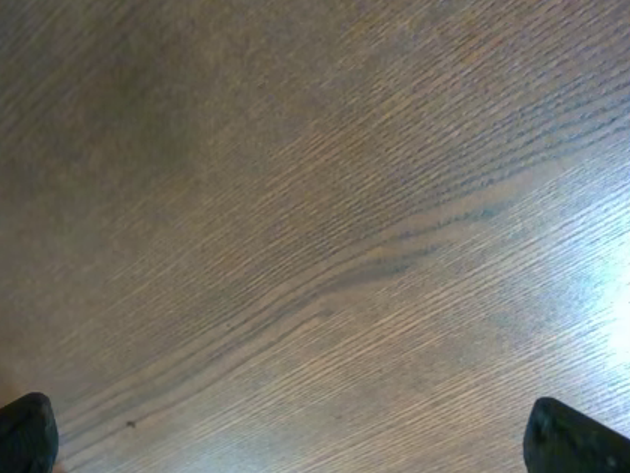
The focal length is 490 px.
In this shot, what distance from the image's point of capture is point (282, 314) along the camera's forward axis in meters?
0.259

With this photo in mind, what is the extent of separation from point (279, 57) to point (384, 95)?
0.171 feet

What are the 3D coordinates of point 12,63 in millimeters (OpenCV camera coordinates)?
(-158, -90, 245)

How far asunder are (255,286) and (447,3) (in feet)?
0.529

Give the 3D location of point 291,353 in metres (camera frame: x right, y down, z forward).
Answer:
(-0.013, 0.064, 0.264)

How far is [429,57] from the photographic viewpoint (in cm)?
22.2

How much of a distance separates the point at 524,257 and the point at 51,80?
0.253 meters

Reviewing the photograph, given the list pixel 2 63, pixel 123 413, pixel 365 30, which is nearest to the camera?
pixel 365 30

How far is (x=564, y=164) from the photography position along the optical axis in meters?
0.226

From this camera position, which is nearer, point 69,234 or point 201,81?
point 201,81

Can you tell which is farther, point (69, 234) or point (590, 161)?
point (69, 234)

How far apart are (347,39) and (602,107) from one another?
0.116 m

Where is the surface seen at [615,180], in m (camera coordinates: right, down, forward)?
(0.135, -0.025, 0.225)

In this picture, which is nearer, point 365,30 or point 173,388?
point 365,30

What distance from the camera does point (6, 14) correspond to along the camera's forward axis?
0.785 feet

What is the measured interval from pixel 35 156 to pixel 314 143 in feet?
0.499

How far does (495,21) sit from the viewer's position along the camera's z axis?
216mm

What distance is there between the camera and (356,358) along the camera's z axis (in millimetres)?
260

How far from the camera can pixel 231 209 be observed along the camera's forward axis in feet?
0.817

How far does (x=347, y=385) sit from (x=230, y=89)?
0.543ft

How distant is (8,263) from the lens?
27.3 centimetres

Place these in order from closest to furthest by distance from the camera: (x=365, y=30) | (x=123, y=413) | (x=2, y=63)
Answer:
(x=365, y=30) → (x=2, y=63) → (x=123, y=413)

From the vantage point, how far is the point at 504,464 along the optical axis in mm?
265
